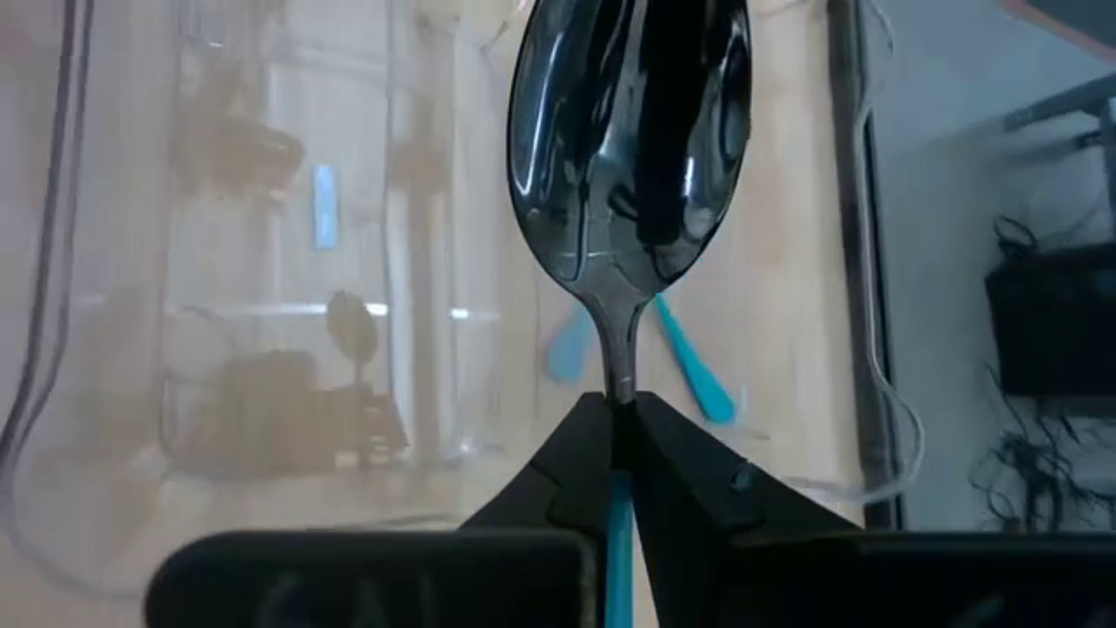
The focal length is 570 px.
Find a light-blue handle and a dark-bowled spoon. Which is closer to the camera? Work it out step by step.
Light-blue handle: at (710, 395), depth ≈ 34.2 cm
Dark-bowled spoon: at (630, 112), depth ≈ 9.2 cm
Comparison: 9.2 < 34.2
Closer to the camera: dark-bowled spoon
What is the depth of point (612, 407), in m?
0.098
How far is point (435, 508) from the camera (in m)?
0.265
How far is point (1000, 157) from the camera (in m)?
2.275
